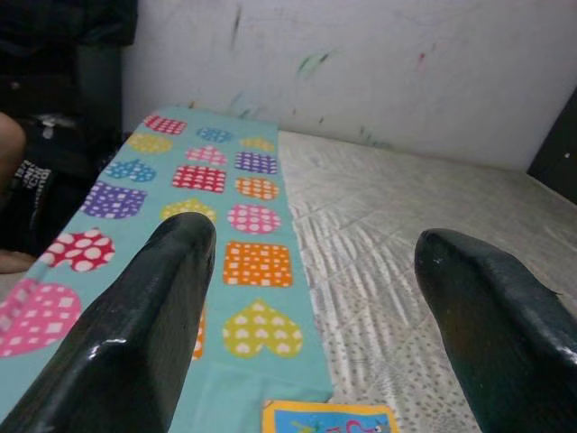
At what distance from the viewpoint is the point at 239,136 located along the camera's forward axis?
1.249 m

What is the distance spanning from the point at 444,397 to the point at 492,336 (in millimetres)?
552

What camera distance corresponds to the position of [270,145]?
1247 millimetres

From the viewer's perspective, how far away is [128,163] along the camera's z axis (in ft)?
2.990

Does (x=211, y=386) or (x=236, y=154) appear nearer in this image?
(x=211, y=386)

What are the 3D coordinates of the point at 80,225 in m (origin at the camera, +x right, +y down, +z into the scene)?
(-0.395, 0.015, 0.676)

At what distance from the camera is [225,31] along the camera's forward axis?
1.276m

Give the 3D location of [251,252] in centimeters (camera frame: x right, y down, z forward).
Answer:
(-8.3, 6.9, 73.0)

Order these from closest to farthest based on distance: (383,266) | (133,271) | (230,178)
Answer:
(133,271) < (383,266) < (230,178)

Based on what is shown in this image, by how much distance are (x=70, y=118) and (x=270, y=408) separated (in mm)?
985

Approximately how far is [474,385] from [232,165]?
3.307 ft

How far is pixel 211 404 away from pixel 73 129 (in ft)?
3.081

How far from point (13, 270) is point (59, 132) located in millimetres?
407

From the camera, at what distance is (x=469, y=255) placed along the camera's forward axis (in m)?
0.079

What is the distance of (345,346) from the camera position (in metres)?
0.576

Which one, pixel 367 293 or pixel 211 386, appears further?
pixel 367 293

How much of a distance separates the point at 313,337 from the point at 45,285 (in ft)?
1.354

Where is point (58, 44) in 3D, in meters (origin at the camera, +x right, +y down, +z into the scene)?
(-0.594, -0.436, 0.918)

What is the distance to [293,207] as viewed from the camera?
924 millimetres

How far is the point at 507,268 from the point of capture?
0.073m

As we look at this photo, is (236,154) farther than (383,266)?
Yes

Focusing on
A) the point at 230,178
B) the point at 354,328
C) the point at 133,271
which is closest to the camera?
the point at 133,271

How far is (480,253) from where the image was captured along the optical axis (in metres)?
0.079
